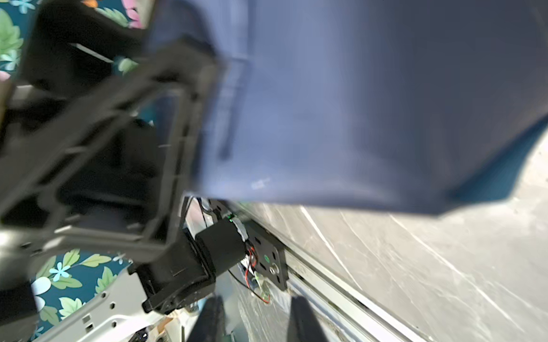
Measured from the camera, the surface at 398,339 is 0.30 metres away.
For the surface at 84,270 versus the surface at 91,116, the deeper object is the surface at 84,270.
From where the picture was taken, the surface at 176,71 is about 0.09 metres away.
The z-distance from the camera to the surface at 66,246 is 0.11 metres.
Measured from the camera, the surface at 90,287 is 0.66 metres away.
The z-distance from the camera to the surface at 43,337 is 0.37 metres.
